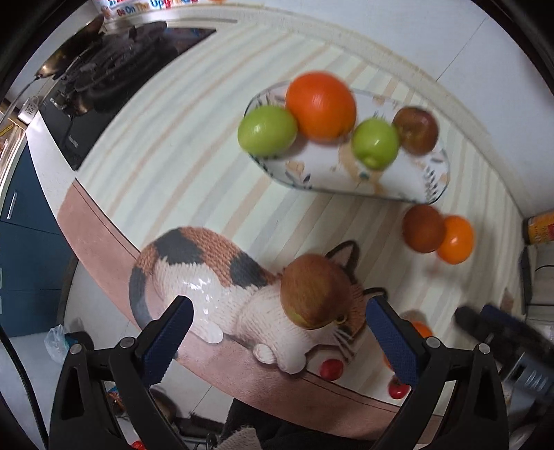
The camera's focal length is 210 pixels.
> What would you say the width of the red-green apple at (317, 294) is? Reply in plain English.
About 5.9 centimeters across.
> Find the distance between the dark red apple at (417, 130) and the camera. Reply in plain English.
It's about 18.8 centimeters away.
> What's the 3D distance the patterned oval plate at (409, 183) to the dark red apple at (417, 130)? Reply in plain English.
Just about 7.1 centimeters.
